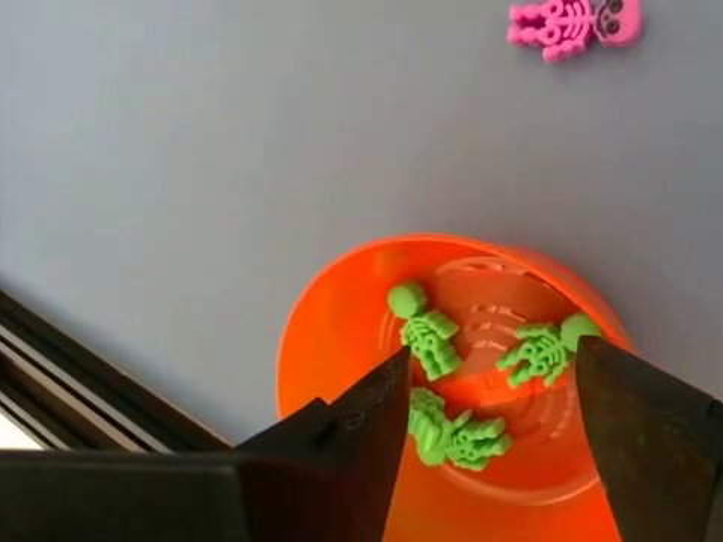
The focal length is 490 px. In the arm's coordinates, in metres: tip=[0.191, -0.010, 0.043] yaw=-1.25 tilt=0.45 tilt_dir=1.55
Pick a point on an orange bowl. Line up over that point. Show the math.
Orange bowl: pixel (497, 286)
Where the gripper would land: (537, 305)
Error right in the picture ≈ -0.013 m
Error up in the picture ≈ 0.004 m
Picture right, in the arm's axes = (cos(yaw), sin(yaw)) = (cos(-1.25), sin(-1.25)) = (0.315, -0.949)
Picture up, in the arm's axes = (-sin(yaw), cos(yaw)) = (0.949, 0.315)
Move = error right · picture right + error up · picture up = -0.013 · (0.315, -0.949) + 0.004 · (0.949, 0.315) = (0.000, 0.014) m
New position = tip + move = (0.191, -0.010) + (0.000, 0.014) = (0.191, 0.004) m
Length of the move = √(0.000² + 0.014²) = 0.014 m
Lined up to begin with (within 0.02 m)? 0.014 < 0.02, so yes
